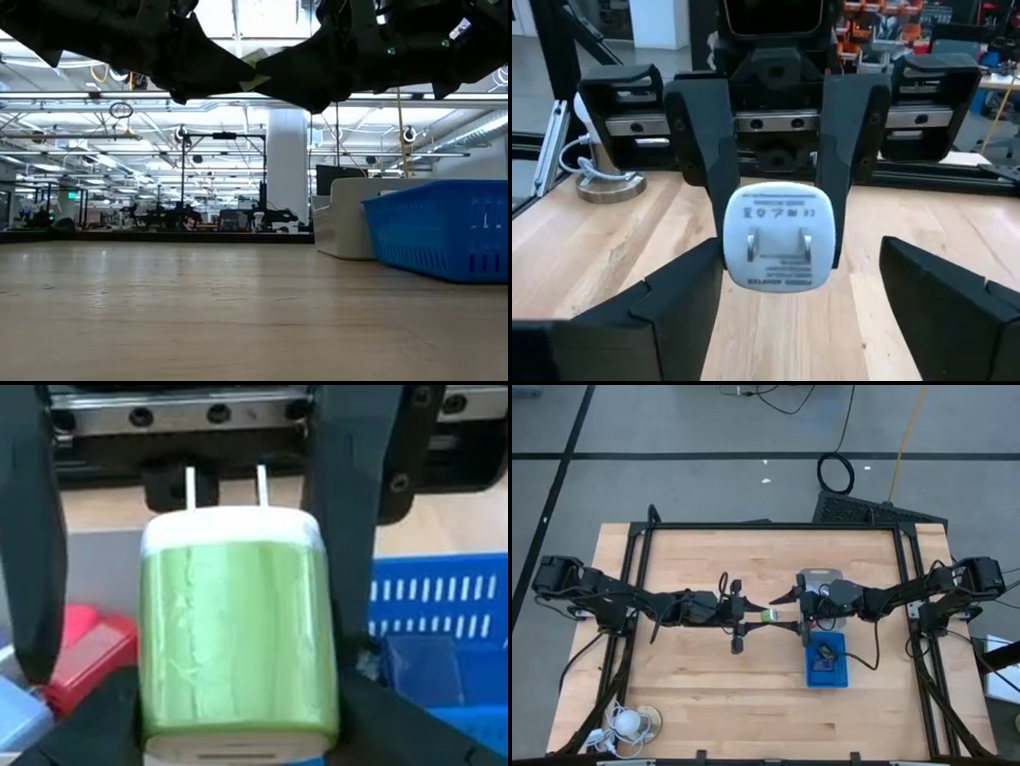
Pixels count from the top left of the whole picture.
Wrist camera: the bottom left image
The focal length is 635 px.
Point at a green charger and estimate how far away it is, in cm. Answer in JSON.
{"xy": [237, 641], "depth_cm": 8.9}
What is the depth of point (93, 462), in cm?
17.6
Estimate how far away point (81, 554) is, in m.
0.358
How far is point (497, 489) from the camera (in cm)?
49.9
